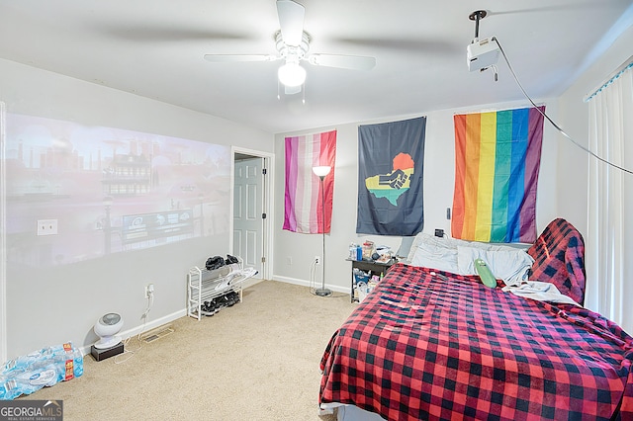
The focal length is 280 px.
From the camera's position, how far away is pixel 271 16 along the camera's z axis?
1.56 meters

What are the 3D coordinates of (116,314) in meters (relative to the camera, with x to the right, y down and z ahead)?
(-1.82, 0.95, 2.54)

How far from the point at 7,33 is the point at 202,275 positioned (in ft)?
8.40

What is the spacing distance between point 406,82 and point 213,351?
9.64 ft

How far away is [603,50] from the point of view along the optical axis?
6.30ft

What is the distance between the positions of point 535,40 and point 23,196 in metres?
3.77

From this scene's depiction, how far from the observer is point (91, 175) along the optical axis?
2.48m

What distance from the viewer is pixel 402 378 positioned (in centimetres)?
131

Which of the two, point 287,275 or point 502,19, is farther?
point 287,275

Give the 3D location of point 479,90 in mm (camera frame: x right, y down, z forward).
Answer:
(1555, -1148, 2672)

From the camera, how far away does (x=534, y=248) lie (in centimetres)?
271

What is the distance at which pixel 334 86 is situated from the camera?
2549mm

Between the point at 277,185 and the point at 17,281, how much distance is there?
3.09m

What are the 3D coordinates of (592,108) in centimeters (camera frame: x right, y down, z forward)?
(202, -75, 205)

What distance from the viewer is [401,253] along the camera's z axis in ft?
11.8

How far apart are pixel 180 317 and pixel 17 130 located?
2.25 meters

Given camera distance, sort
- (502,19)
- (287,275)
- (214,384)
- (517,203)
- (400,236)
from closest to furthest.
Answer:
(502,19)
(214,384)
(517,203)
(400,236)
(287,275)

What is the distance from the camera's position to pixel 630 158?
1630 millimetres

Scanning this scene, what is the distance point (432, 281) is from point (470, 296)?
38 centimetres

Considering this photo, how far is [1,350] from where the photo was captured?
204 cm

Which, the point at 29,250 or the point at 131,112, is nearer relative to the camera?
the point at 29,250

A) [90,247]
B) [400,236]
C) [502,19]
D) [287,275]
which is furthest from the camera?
[287,275]

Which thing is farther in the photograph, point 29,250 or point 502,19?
point 29,250
